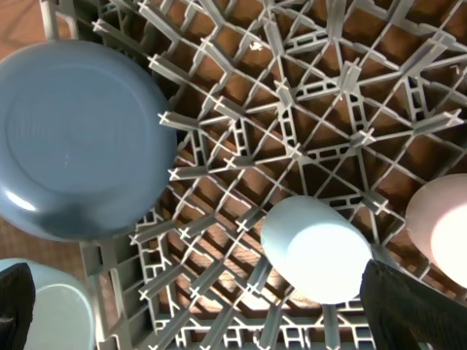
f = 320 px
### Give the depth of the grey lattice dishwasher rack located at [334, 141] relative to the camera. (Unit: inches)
12.3 inches.

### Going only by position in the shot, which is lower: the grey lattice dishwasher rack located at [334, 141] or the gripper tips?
The gripper tips.

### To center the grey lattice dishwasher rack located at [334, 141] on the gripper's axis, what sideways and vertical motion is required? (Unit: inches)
Right 5.2 inches and down 1.2 inches.

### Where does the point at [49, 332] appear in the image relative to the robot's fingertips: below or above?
Below.

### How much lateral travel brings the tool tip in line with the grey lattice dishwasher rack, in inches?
Right 5.2 inches.

